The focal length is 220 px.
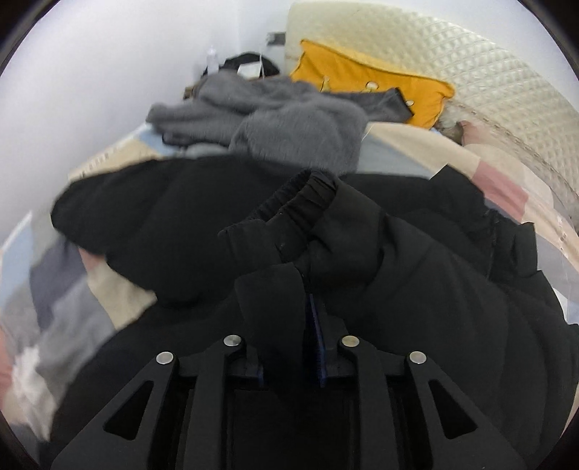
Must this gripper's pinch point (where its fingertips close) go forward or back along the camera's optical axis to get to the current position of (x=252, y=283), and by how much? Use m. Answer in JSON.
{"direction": "back", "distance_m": 0.039}

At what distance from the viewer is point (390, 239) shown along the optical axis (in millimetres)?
138

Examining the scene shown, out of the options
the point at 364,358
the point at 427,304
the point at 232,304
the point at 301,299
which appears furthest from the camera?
the point at 232,304

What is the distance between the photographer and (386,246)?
136 mm

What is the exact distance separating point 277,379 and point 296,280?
0.045 metres

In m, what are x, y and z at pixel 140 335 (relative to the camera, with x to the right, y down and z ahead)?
(-0.133, 0.086, 0.157)

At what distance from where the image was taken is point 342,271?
0.407 ft

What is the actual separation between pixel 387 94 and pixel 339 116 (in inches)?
14.03

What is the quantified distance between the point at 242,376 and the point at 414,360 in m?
0.063

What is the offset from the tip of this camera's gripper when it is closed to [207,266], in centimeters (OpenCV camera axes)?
(-7.2, -1.4, 5.9)

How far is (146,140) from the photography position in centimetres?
47.2

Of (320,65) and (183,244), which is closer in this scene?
(183,244)

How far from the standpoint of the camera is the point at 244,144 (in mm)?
321

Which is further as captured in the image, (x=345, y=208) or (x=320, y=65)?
(x=320, y=65)

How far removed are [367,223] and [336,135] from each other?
258 millimetres

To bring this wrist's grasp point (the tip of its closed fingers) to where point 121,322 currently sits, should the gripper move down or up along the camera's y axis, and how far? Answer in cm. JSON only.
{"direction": "down", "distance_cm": 5.2}

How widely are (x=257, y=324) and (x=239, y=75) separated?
2.200 feet

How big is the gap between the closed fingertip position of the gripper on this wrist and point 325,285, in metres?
0.024

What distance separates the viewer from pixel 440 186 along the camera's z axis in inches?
8.95

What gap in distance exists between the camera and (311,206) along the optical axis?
12.4cm

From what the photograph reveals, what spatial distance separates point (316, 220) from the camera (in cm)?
12.6

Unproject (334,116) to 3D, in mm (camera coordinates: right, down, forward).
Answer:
(84, -219, 344)

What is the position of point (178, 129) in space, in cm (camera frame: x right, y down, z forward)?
(-25.5, -26.2, 43.1)

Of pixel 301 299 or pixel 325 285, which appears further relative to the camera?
pixel 325 285

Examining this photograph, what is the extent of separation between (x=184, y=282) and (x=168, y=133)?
449 mm

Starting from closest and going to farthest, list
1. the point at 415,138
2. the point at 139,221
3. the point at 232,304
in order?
the point at 232,304
the point at 139,221
the point at 415,138

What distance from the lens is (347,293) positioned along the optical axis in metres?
0.130
